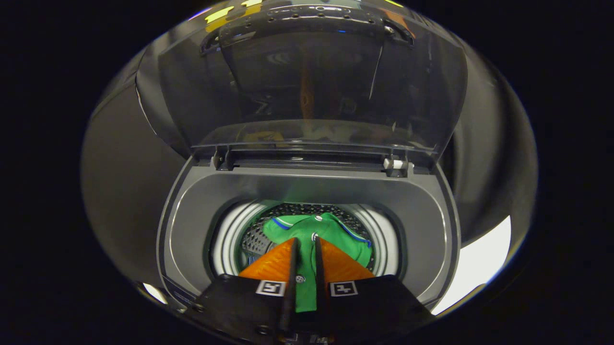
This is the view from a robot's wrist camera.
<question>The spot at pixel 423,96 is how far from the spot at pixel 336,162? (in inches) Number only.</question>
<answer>6</answer>
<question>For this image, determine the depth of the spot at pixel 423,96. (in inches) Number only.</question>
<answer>5</answer>
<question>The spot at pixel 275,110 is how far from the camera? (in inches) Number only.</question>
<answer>6</answer>
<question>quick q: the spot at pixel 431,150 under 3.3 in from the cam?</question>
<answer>no</answer>
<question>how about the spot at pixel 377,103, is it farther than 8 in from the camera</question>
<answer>no</answer>
